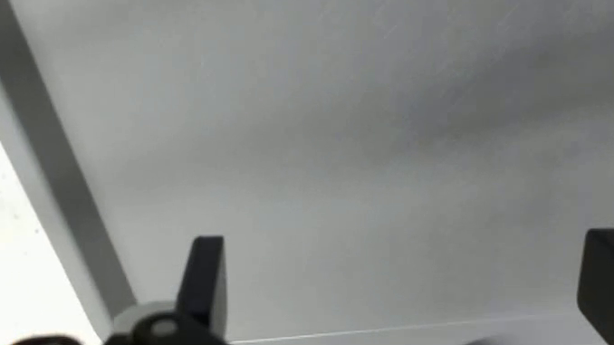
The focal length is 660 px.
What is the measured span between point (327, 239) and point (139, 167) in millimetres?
91

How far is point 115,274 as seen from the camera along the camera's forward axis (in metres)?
0.317

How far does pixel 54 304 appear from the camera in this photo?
337mm

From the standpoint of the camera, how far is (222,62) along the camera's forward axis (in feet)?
0.846

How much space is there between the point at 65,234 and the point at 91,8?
0.332ft

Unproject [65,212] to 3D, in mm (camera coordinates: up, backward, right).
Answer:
(-17, -283, -105)

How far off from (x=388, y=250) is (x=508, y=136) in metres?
0.077

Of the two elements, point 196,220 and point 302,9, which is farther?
point 196,220

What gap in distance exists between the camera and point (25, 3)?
24.5cm

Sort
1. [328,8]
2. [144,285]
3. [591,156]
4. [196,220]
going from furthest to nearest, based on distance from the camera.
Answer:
[144,285] → [196,220] → [591,156] → [328,8]

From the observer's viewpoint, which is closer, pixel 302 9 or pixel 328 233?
pixel 302 9

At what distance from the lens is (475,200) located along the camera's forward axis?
0.960 feet

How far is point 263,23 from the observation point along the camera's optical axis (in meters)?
0.249

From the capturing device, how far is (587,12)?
0.803ft

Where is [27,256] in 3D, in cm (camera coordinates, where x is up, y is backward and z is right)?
(-4.2, -31.9, -13.8)

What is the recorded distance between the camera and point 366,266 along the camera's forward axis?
0.316 m

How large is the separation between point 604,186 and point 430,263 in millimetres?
82

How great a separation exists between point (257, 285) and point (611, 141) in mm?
171

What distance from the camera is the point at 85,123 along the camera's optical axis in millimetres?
274

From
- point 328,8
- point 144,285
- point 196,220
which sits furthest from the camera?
point 144,285

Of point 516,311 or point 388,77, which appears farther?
point 516,311

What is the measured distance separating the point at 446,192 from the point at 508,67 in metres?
0.061

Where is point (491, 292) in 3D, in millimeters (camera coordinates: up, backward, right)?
(-58, -323, 89)
